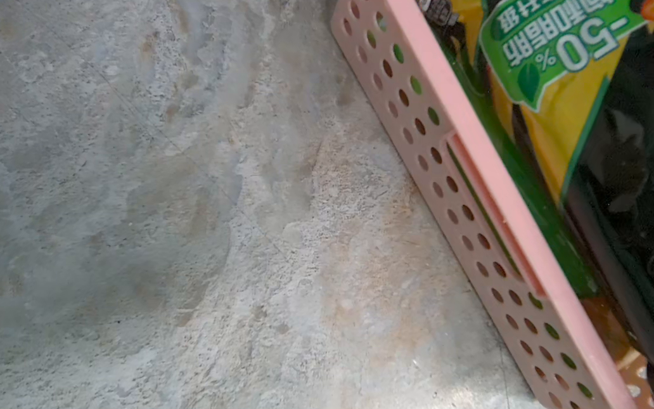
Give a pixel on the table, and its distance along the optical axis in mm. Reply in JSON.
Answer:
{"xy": [14, 149], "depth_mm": 196}

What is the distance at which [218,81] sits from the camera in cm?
22.0

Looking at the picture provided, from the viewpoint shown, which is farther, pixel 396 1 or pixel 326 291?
pixel 326 291

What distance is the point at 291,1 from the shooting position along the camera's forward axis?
0.23 metres

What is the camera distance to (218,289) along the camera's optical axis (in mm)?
207

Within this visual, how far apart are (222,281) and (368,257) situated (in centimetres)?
7.4

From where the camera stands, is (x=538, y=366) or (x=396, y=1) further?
(x=538, y=366)

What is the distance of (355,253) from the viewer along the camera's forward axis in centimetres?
22.4

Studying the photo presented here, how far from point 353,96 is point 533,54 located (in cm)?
9.6

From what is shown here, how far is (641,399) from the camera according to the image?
16.9 centimetres

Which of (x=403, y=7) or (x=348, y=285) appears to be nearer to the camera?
(x=403, y=7)

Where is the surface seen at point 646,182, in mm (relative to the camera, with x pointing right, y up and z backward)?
(119, 8, -151)

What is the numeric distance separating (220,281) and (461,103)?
13.2cm

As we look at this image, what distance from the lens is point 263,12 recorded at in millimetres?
230

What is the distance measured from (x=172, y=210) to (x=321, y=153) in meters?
0.08

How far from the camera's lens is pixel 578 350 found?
0.526ft

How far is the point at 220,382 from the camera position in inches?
7.96

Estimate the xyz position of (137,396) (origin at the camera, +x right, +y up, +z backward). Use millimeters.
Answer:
(-83, -80, -195)
